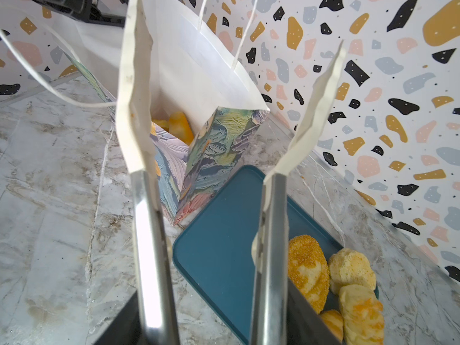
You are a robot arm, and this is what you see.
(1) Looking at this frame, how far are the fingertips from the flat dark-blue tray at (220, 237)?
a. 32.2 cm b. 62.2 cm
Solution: a.
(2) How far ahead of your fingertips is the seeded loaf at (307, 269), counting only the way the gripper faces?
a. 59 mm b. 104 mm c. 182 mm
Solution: c.
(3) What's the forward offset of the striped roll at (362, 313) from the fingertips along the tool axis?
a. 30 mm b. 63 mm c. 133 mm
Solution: c.
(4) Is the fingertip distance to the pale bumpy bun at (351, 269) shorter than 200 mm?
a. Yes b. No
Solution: b.
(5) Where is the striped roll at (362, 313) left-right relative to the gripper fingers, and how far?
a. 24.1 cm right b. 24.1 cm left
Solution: a.
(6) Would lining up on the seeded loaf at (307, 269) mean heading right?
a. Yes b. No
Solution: a.
